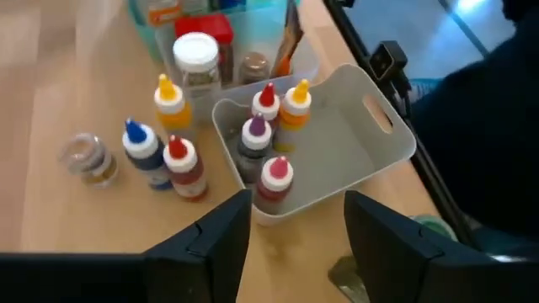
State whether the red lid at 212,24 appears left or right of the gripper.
Left for the red lid at 212,24.

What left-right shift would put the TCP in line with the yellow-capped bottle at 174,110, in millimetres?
Approximately 105 millimetres to the left.

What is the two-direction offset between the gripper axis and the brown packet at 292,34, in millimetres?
Move 12 millimetres to the right and 77 millimetres up.

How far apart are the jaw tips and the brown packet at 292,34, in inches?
My estimate: 9.9 inches.

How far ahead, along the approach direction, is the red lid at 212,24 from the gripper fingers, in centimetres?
27.0 centimetres more.

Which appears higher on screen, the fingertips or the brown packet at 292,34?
The brown packet at 292,34 is higher in the image.

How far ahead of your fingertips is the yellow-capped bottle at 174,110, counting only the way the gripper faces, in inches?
Roughly 6.5 inches ahead of the tips.

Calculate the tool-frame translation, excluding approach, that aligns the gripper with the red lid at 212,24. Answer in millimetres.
The sideways and vertical offset from the gripper's axis to the red lid at 212,24 is 84 millimetres to the left and 91 millimetres up.

